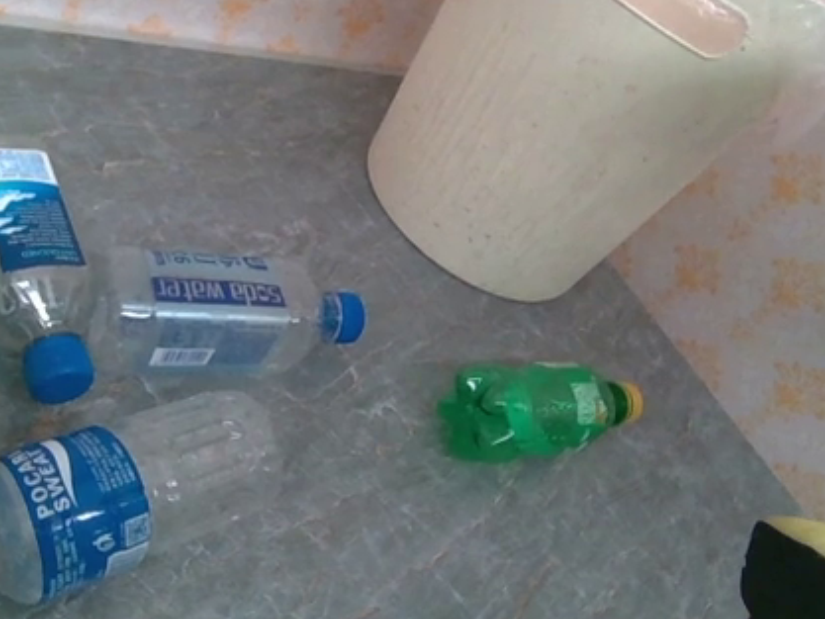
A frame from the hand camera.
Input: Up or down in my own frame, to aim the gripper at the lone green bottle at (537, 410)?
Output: down
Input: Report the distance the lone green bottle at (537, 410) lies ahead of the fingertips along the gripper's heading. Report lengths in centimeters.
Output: 32.1 centimeters
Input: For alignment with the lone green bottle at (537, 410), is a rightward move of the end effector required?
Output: yes
